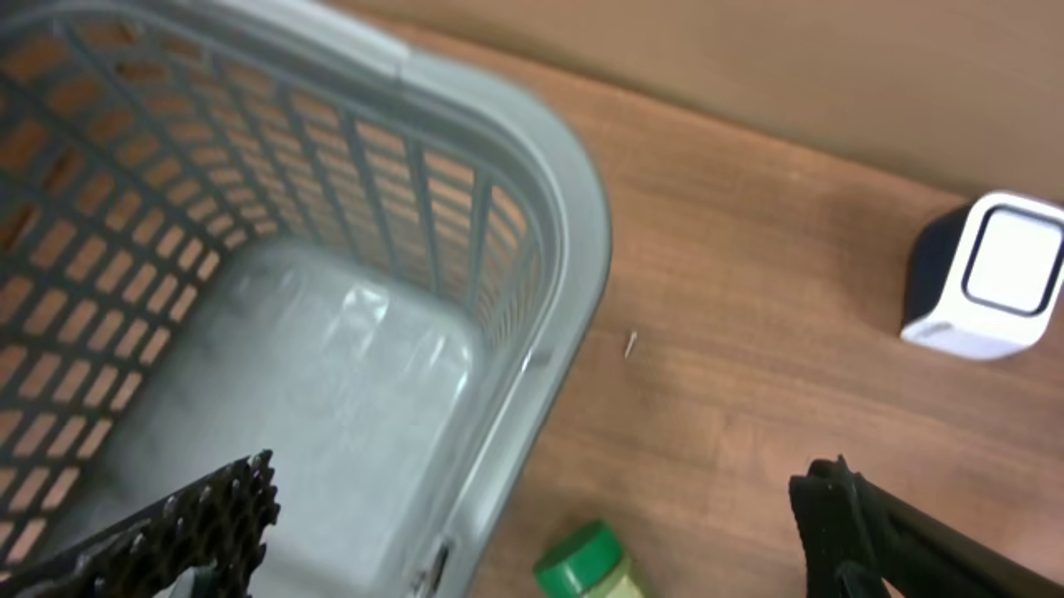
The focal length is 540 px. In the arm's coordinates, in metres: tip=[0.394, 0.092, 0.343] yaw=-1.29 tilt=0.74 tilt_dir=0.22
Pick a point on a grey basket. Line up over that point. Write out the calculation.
Grey basket: pixel (268, 166)
Spot straight below the gripper: (515, 475)
Gap right in the picture: about -0.156 m
Gap up in the picture: about 0.179 m
Picture right, in the arm's axes = (cos(yaw), sin(yaw)) = (cos(-1.29), sin(-1.29)) = (0.277, -0.961)
Picture up, in the arm's axes = (-sin(yaw), cos(yaw)) = (0.961, 0.277)
Move = gap right * picture right + gap up * picture up = -0.156 * (0.277, -0.961) + 0.179 * (0.961, 0.277) = (0.129, 0.199) m
New position = tip + move = (0.394, 0.092) + (0.129, 0.199) = (0.523, 0.291) m
Length of the move = sqrt(0.129^2 + 0.199^2) = 0.237 m
Lined up already (within 0.02 m)? 0.237 >= 0.02, so no
